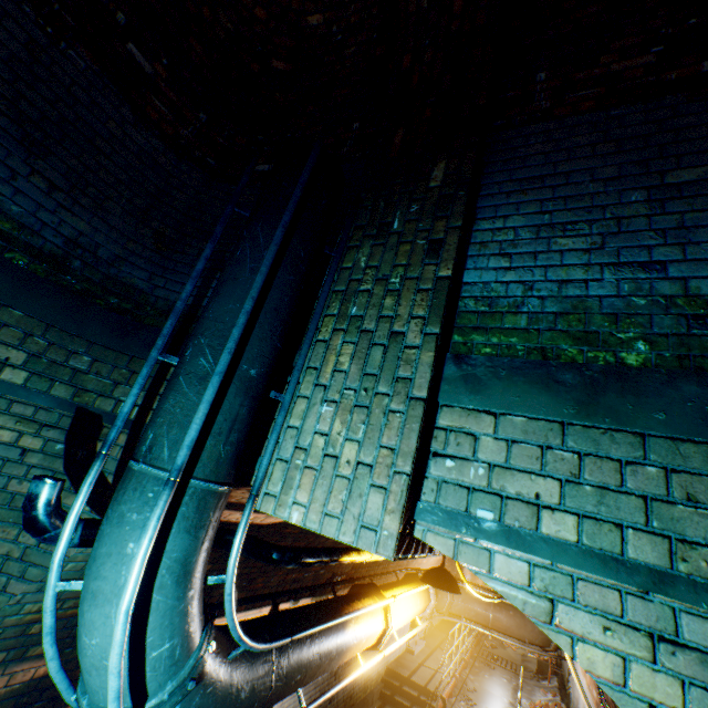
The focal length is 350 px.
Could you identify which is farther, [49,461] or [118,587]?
[49,461]

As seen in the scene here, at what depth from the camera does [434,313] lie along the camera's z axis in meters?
1.84

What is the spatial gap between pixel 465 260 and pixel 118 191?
2811 millimetres

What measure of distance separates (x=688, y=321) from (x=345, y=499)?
164cm

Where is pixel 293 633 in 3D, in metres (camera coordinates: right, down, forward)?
(-0.37, 1.70, 2.16)

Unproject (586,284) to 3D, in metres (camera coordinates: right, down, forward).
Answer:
(1.12, -0.33, 1.70)

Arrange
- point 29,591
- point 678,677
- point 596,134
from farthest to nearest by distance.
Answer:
1. point 29,591
2. point 596,134
3. point 678,677

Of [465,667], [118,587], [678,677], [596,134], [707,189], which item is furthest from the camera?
[465,667]

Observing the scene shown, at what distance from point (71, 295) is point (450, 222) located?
275cm

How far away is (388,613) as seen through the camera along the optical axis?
3654 millimetres

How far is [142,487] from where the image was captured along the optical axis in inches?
57.5

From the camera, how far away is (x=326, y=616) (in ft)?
9.21

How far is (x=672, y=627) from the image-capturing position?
112cm

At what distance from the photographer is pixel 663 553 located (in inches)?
47.3

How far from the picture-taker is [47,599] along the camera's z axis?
1459 mm

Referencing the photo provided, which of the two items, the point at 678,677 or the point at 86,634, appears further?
the point at 86,634

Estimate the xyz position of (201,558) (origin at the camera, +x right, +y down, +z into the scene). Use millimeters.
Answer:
(-669, 898, 1557)

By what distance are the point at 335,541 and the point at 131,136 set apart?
525 centimetres

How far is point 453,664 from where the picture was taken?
35.8 feet

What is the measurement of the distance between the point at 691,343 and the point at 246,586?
4.73 meters

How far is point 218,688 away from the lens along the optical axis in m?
1.70

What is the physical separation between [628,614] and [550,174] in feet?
6.94

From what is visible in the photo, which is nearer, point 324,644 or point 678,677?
point 678,677
